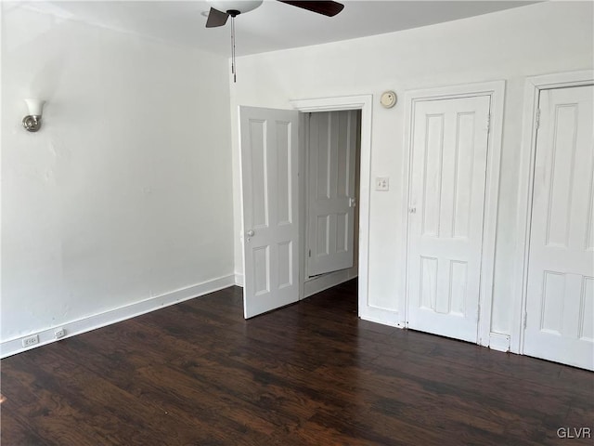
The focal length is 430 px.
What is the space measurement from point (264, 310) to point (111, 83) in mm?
2514

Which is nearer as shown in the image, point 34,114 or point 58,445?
point 58,445

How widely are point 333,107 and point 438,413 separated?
110 inches

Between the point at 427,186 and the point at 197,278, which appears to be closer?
the point at 427,186

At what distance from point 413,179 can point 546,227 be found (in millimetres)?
1075

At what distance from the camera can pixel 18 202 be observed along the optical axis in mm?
3289

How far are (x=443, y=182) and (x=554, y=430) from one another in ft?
6.30

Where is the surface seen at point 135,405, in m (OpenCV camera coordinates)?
(-1.00, 1.14, 2.69)

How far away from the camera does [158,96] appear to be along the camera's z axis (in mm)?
4211

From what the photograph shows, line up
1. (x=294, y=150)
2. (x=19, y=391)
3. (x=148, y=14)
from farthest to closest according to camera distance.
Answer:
(x=294, y=150)
(x=148, y=14)
(x=19, y=391)

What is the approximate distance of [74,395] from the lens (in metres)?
2.80

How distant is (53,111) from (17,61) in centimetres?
41

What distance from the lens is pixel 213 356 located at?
11.0 ft

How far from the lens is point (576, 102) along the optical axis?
3.00 metres

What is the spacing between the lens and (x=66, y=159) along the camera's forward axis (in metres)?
3.56

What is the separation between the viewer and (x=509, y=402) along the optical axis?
2709 mm

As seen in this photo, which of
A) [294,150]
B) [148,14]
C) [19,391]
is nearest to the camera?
[19,391]

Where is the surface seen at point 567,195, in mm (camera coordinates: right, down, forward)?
(1941, -196, 3096)

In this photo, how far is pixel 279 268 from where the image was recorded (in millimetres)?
4355

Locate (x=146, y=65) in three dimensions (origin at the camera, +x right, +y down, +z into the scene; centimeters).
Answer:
(-142, -148, 407)

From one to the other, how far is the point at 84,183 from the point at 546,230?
3723 mm

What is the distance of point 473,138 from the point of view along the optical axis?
11.2ft

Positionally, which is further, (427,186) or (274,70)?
(274,70)
